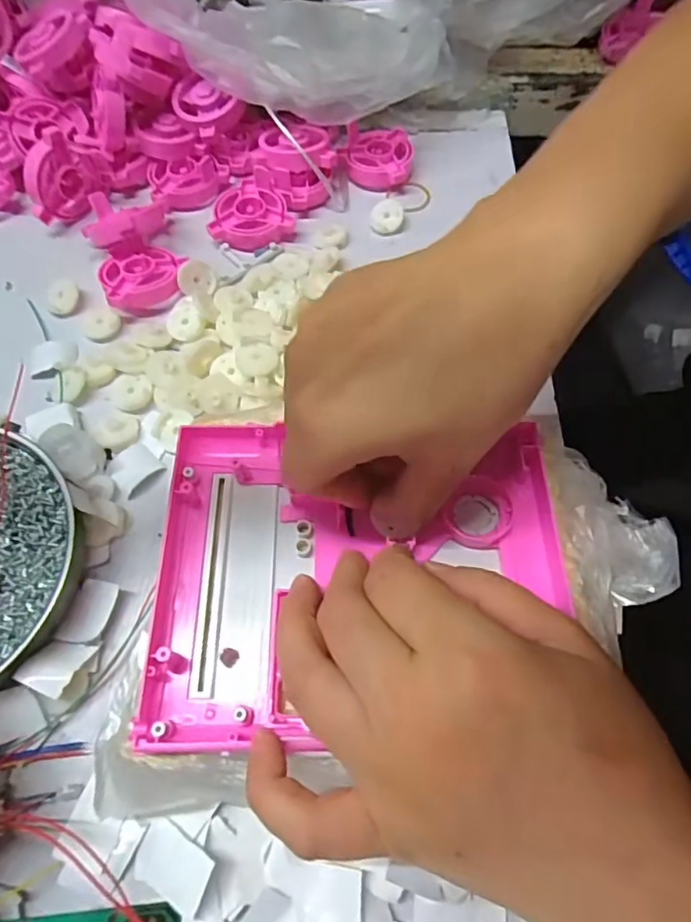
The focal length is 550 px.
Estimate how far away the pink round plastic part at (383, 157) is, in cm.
39.0
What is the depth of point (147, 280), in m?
0.33
